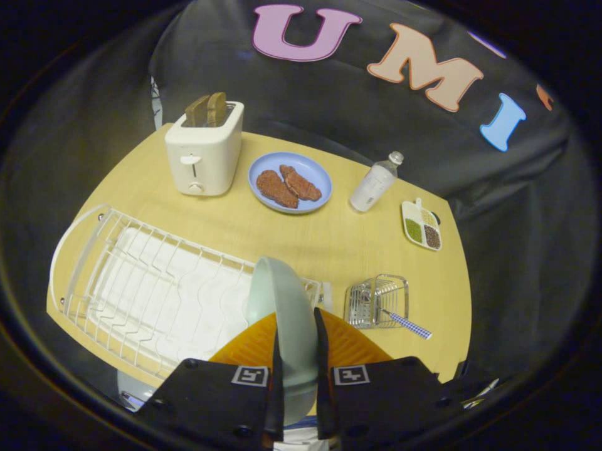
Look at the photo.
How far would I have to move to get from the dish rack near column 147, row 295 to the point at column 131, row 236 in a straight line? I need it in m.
0.149m.
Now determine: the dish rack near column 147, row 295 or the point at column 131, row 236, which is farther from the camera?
The point at column 131, row 236.
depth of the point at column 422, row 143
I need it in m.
0.591m.
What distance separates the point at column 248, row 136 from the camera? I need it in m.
0.588m.
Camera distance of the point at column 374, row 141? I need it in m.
0.668m.
